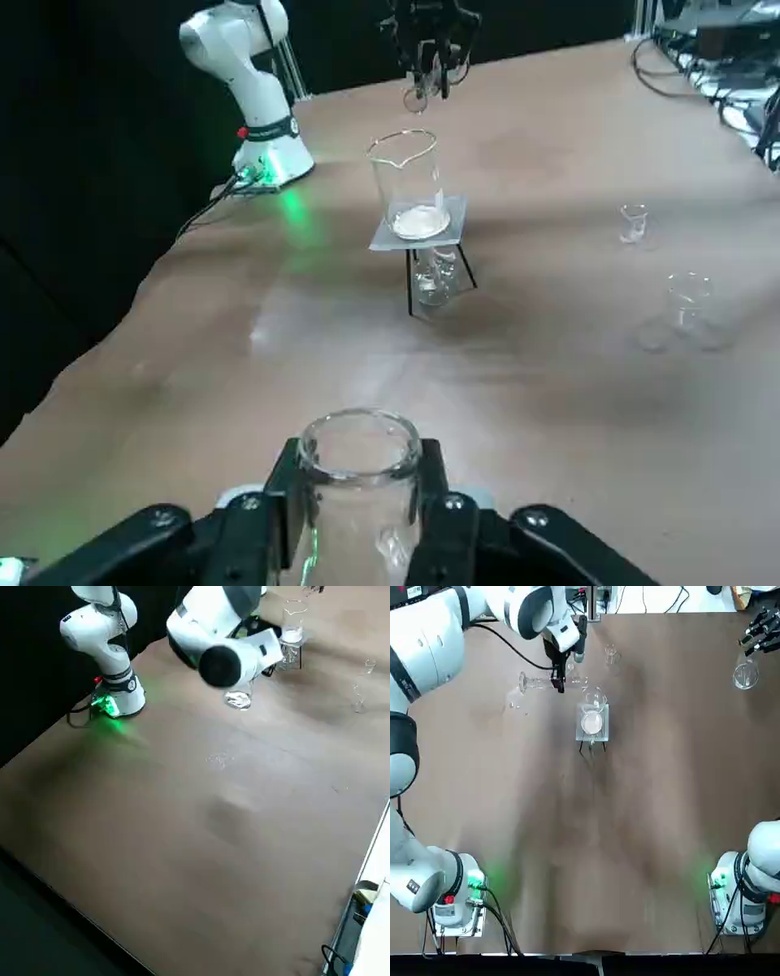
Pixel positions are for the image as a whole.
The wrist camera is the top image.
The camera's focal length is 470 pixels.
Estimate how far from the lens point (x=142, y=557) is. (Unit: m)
0.092
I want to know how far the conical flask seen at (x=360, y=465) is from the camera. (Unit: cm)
14.1
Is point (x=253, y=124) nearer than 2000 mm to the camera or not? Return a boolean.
True
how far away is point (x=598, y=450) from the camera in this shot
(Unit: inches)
19.8
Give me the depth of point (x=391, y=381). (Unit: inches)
25.0
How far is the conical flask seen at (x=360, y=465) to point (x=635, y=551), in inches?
16.0
